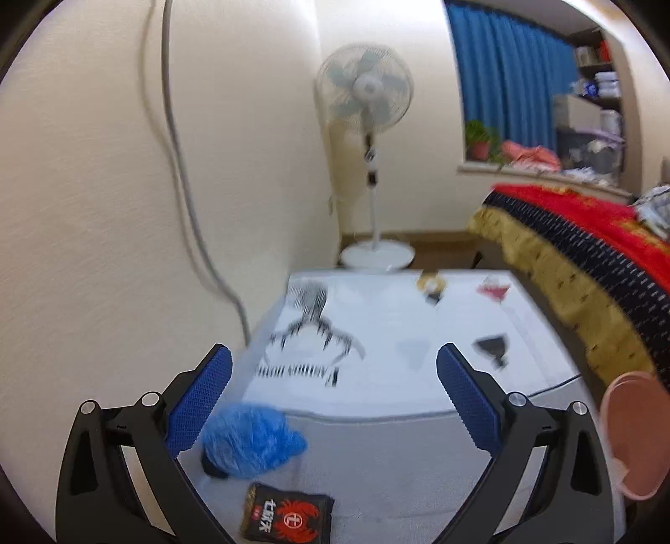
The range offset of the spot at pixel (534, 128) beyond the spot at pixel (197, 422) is 1466 mm.
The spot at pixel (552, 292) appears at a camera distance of 533 mm.
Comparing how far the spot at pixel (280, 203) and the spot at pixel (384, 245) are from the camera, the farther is the spot at pixel (384, 245).
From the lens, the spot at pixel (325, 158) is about 1140 mm away.
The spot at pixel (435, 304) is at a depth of 439 mm.
